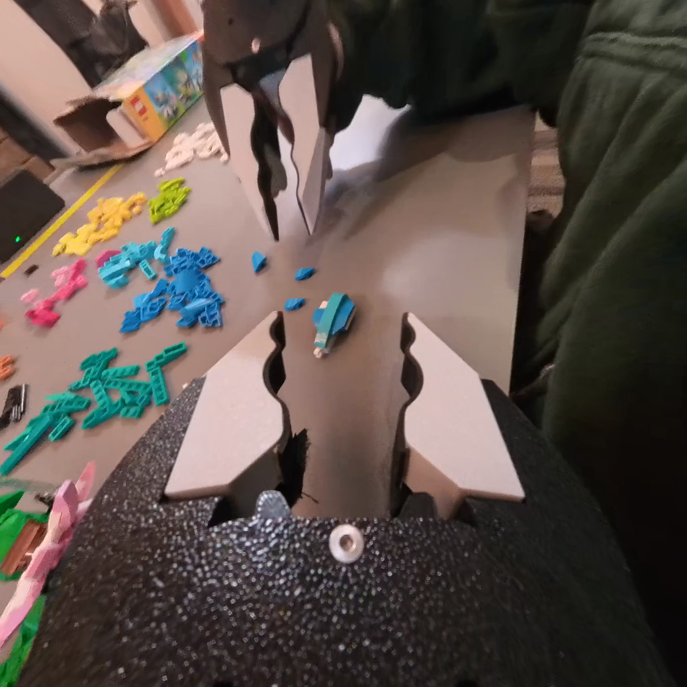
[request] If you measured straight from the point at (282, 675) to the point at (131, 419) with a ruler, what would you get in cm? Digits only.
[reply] 21.4
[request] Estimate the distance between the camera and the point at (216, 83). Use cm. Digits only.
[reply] 19.9
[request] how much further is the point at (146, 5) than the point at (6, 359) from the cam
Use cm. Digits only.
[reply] 316.5
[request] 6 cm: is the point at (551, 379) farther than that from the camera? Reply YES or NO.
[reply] YES
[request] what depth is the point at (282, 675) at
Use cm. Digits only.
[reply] 3.7
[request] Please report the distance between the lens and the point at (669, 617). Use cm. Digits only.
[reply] 9.7
